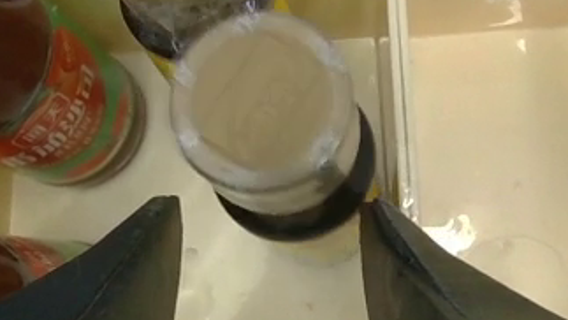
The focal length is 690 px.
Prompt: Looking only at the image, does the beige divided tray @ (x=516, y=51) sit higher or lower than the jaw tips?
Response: higher

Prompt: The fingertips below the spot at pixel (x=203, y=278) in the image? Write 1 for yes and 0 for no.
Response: 0

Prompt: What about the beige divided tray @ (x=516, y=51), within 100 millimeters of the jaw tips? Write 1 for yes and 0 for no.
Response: 0

